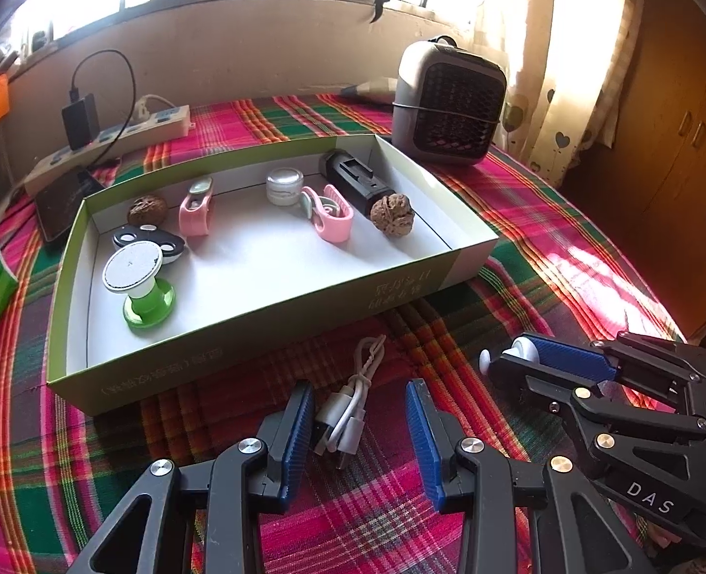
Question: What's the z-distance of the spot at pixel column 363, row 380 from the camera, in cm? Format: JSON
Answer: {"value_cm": 12.3}

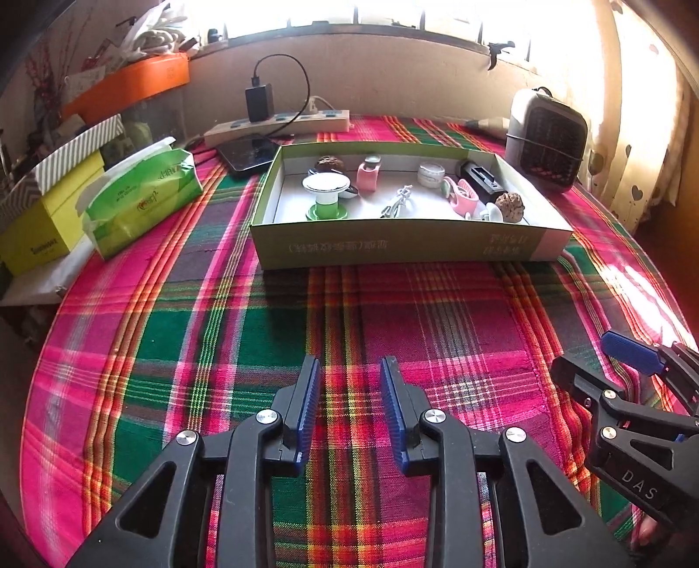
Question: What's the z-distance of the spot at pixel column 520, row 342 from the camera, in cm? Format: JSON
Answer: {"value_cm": 13.6}

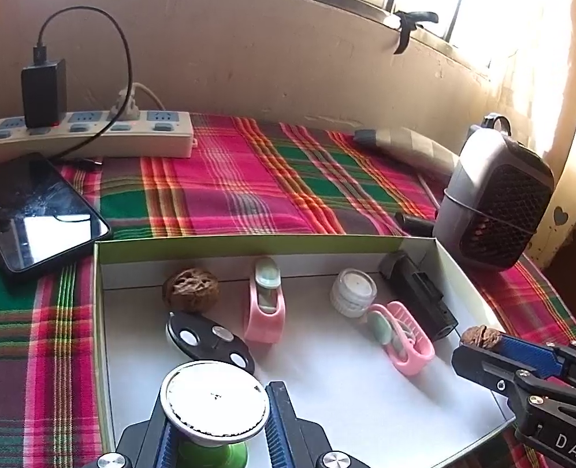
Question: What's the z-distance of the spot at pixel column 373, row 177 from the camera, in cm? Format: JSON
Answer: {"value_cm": 43.4}

